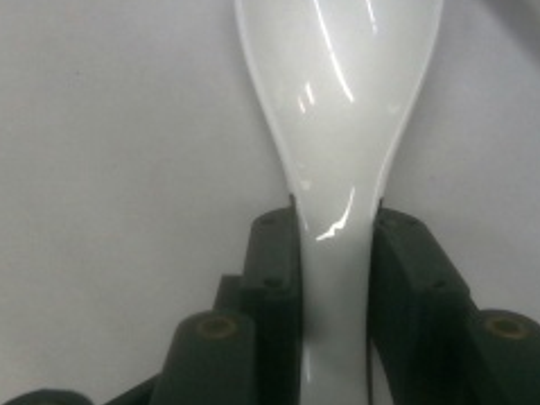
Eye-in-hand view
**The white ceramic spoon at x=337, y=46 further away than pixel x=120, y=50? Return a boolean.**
False

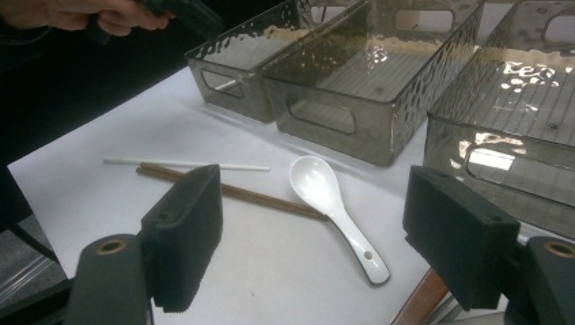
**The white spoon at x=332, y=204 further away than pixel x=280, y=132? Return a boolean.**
False

